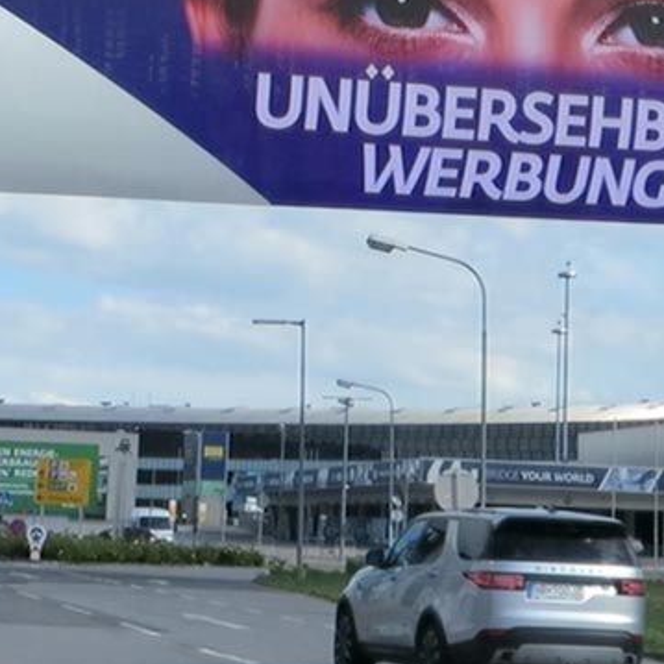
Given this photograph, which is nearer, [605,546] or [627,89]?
[605,546]

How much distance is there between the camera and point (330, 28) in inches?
949

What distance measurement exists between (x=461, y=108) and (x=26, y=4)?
4977 mm

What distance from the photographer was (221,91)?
2381 cm

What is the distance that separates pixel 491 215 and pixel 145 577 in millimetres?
36631

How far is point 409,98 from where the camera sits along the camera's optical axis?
79.1ft

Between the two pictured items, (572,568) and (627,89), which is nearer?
(572,568)

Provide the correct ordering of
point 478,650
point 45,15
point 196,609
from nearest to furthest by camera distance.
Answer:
point 478,650, point 45,15, point 196,609

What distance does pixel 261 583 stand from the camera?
186 feet

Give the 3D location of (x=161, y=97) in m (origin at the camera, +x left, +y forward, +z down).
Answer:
(1.88, 23.60, -2.59)

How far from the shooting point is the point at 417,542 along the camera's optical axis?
853 inches

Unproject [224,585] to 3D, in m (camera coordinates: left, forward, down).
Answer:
(2.78, 56.49, 6.59)

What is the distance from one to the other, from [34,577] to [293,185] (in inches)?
1310

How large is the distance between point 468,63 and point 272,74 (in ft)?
7.36

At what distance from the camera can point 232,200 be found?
2472 cm

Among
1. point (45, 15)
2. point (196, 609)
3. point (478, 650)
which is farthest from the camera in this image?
point (196, 609)

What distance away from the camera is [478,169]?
24.3 m

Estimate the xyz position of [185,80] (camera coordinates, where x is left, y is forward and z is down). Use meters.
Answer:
(1.62, 23.70, -2.79)

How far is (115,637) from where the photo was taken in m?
30.3

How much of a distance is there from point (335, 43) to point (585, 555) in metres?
7.04

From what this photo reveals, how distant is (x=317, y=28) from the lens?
947 inches

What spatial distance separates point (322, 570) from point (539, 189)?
39690 mm

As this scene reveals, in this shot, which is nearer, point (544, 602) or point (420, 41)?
point (544, 602)
